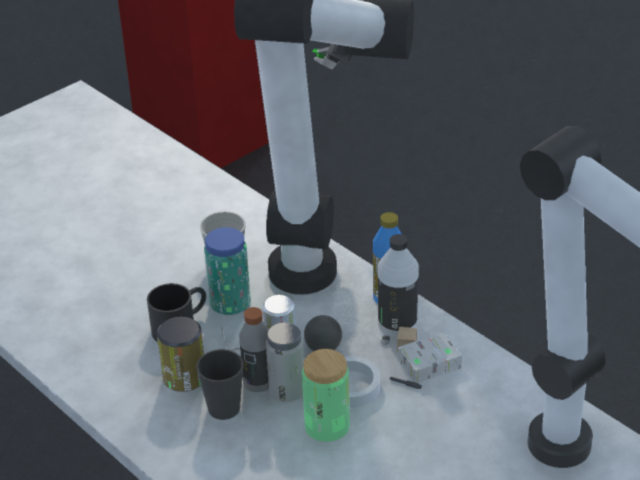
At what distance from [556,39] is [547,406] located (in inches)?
119.32

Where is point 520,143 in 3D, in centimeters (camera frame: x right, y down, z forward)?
(64.9, -31.2, 440.9)

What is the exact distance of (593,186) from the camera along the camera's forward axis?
1824 mm

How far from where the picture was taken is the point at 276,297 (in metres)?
2.273

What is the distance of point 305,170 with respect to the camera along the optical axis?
2.308m

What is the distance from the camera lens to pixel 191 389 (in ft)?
7.510

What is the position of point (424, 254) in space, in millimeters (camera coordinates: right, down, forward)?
(305, 42, 3972)

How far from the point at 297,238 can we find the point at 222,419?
1.208 feet

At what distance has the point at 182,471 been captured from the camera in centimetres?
215.3

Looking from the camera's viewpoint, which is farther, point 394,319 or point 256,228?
point 256,228

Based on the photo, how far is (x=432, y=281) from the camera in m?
3.875

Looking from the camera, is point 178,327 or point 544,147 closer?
point 544,147

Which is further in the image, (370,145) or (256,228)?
(370,145)

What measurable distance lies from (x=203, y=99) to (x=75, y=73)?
872mm

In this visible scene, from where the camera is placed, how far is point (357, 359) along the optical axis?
7.577 ft

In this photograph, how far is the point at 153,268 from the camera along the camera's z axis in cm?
255.5

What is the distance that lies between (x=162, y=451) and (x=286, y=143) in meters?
0.540
